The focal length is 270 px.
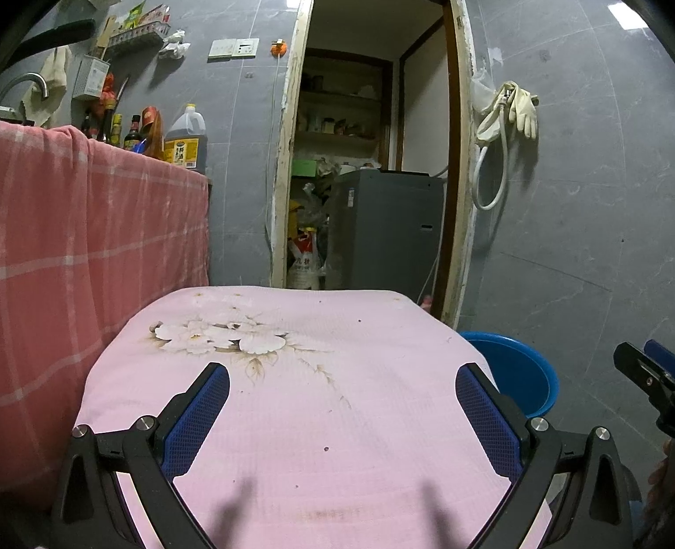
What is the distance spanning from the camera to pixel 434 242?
1404 millimetres

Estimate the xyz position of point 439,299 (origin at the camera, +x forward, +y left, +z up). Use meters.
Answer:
(1.140, -0.456, -0.107)

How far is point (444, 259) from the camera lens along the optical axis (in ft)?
3.647

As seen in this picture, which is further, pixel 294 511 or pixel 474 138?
pixel 474 138

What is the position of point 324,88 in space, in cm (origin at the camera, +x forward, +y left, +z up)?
(188.3, 11.0, 157.2)

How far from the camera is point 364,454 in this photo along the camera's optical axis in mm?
148

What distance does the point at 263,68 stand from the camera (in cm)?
69.8

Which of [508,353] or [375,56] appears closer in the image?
[508,353]

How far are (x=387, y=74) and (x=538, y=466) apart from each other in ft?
8.514

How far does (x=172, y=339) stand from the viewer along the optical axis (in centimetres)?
26.3

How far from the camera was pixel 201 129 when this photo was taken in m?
0.668

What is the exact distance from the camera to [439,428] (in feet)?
0.571

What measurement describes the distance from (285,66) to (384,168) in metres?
1.468

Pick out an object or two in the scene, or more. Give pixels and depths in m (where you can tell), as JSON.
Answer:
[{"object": "grey appliance", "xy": [382, 229], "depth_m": 1.307}, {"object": "pink flowered cloth", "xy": [320, 387], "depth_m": 0.213}, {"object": "hose", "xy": [505, 148], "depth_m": 0.777}, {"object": "red checked cloth", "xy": [74, 256]}, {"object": "open doorway", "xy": [373, 167]}]

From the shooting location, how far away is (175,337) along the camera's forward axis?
0.882 feet

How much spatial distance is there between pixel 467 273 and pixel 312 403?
1016 millimetres

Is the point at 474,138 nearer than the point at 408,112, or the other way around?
the point at 474,138

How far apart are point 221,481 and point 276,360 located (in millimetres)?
134
